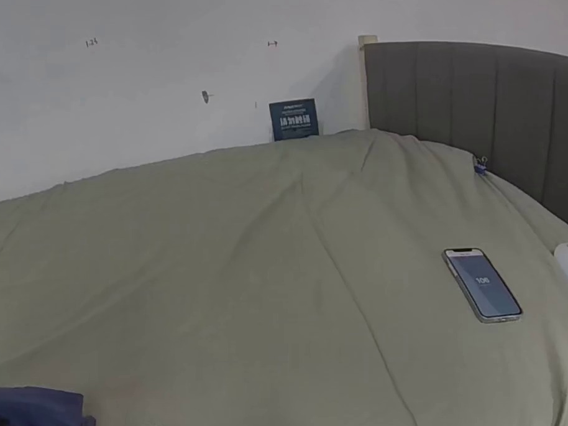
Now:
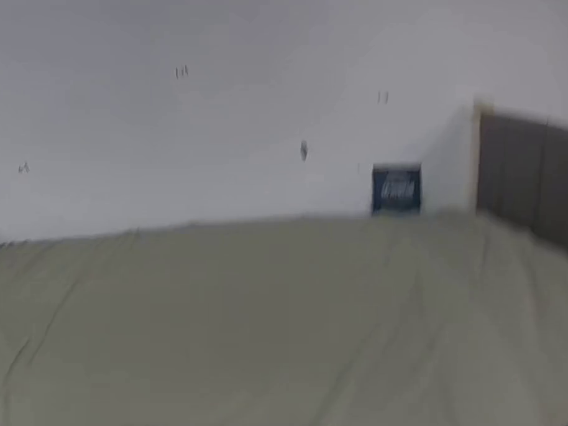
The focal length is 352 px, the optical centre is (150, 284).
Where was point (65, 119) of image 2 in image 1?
out of view
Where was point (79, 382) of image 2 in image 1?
[29, 283]
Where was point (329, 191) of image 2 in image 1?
[232, 127]
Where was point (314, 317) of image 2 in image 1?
[211, 210]
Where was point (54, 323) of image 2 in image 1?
[3, 254]
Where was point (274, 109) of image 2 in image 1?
[175, 64]
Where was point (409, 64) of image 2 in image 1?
[295, 11]
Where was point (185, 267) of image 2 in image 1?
[107, 198]
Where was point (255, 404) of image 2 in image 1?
[165, 266]
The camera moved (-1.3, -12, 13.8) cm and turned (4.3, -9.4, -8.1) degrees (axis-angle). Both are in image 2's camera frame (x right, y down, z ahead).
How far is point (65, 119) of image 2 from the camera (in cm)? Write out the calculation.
In image 1: out of view, so can't triangulate
Estimated depth ≈ 111.2 cm
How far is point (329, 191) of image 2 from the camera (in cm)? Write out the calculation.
In image 1: (232, 127)
Lens distortion: too large to triangulate
Estimated depth ≈ 100.1 cm
